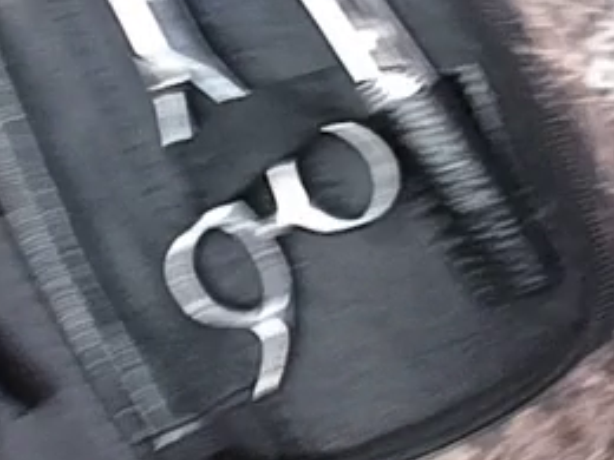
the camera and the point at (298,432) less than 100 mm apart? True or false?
False
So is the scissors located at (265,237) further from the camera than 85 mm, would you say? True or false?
True
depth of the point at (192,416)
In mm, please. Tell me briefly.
The camera sees the point at (192,416) at a depth of 190 mm.
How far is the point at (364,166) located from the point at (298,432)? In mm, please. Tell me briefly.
The Euclidean distance from the point at (364,166) to the point at (298,432) measures 66 mm.
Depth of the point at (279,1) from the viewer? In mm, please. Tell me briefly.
The point at (279,1) appears at a camera distance of 186 mm.
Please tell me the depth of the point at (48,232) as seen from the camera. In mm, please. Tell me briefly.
The distance between the lens and the point at (48,232) is 186 mm.
